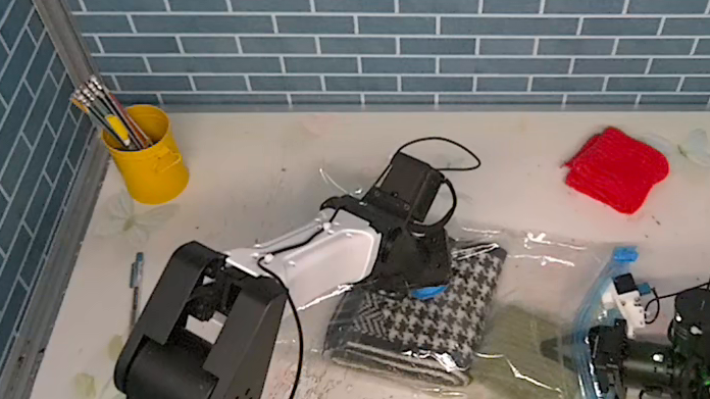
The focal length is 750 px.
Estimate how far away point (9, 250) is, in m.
1.000
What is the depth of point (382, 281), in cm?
91.3
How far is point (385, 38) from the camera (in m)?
1.163
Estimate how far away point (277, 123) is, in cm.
121.6
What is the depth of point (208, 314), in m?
0.585
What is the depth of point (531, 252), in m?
1.034
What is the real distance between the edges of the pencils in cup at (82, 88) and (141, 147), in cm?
10.9
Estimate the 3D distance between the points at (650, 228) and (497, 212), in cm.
22.2
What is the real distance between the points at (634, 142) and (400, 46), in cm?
39.3
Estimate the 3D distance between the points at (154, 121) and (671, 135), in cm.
79.6
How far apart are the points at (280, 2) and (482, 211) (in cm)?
42.7
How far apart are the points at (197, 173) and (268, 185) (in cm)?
11.7
